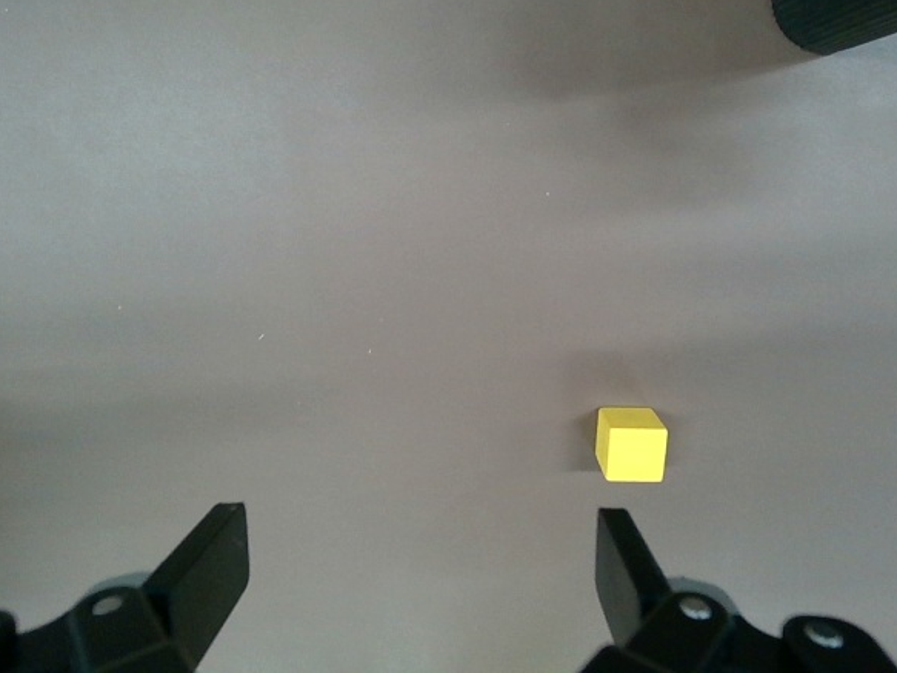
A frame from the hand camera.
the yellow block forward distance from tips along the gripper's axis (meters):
0.326
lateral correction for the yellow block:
right
